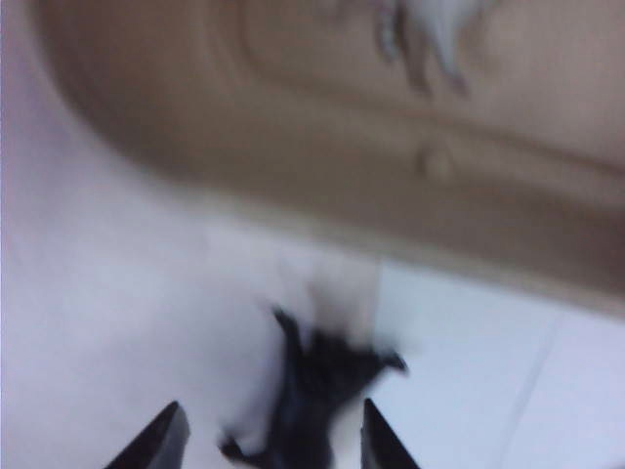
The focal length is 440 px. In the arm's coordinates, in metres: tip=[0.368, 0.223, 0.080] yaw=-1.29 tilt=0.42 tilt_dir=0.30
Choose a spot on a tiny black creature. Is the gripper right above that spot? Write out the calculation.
Tiny black creature: pixel (326, 375)
Going straight down, the gripper lands at: (293, 330)
Gap right in the picture ≈ 0.011 m
Gap up in the picture ≈ -0.012 m
Picture right, in the arm's axes = (cos(yaw), sin(yaw)) = (cos(-1.29), sin(-1.29)) = (0.277, -0.961)
Picture up, in the arm's axes = (-sin(yaw), cos(yaw)) = (0.961, 0.277)
Move = gap right × picture right + gap up × picture up = 0.011 × (0.277, -0.961) + (-0.012) × (0.961, 0.277) = (-0.008, -0.014) m
Target = tip + move = (0.368, 0.223) + (-0.008, -0.014) = (0.360, 0.209) m
Length of the move = √((-0.008)² + (-0.014)²) = 0.016 m
Lined up (within 0.02 m)? 0.016 < 0.02, so yes
